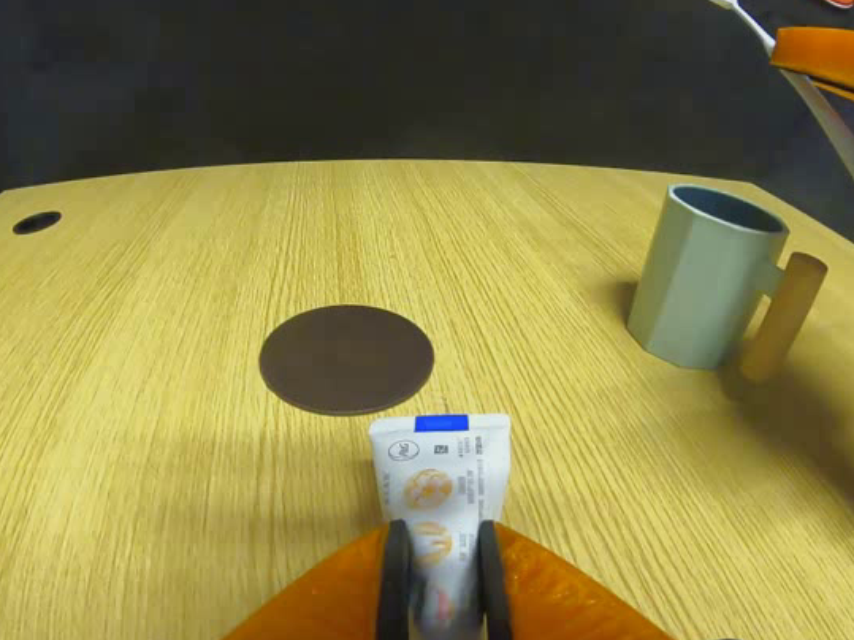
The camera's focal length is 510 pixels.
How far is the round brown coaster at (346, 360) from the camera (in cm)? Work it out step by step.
Actual size ≈ 9.6 cm
Edge pixels: (259, 360), (433, 360)
Size in the image = 433 - 259 = 174 px
Distance from the camera = focal length · actual size / size in the image = 510 · 9.6 / 174 = 28.1 cm
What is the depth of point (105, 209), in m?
0.417
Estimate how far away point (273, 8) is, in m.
0.434
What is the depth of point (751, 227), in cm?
27.8
